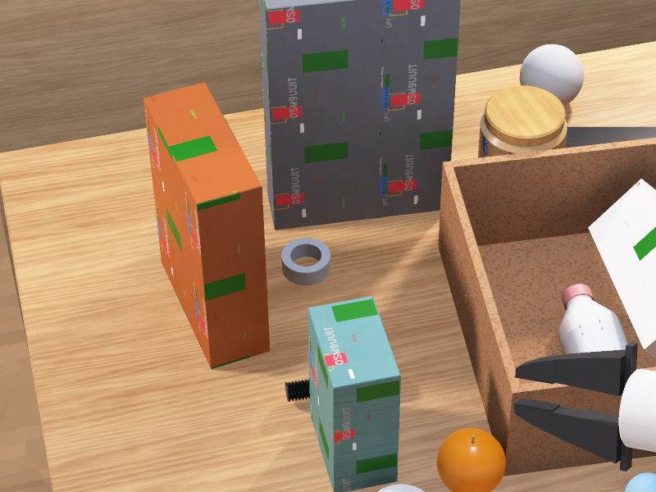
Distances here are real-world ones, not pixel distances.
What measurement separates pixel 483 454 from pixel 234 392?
0.26 meters

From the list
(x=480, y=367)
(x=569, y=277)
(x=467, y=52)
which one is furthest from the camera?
(x=467, y=52)

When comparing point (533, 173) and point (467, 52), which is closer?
point (533, 173)

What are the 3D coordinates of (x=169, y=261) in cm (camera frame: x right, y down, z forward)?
(-16.0, 1.6, 173.6)

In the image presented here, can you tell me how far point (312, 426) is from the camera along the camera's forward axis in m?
1.63

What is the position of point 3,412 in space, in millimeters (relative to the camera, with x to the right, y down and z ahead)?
(-509, 262, 2707)

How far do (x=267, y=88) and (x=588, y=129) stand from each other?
1.360ft

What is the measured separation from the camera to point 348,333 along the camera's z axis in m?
1.51

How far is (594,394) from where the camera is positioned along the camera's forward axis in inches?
59.96

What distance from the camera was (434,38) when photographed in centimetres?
166.3

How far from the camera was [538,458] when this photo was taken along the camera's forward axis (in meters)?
1.58

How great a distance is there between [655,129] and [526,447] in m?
0.50

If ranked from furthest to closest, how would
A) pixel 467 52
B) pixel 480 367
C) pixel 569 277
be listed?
pixel 467 52 → pixel 569 277 → pixel 480 367

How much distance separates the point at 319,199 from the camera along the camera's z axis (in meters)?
1.79

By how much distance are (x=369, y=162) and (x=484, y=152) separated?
118mm

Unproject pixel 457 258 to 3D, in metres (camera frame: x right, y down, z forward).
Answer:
(0.127, 0.012, 1.689)

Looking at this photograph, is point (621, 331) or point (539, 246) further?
point (539, 246)

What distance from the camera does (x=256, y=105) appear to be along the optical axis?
7.118 feet

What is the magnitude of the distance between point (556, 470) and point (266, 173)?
0.49m

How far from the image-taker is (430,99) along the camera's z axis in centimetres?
171.8

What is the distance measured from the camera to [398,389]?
1.49 meters

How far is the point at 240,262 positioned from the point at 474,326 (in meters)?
0.23
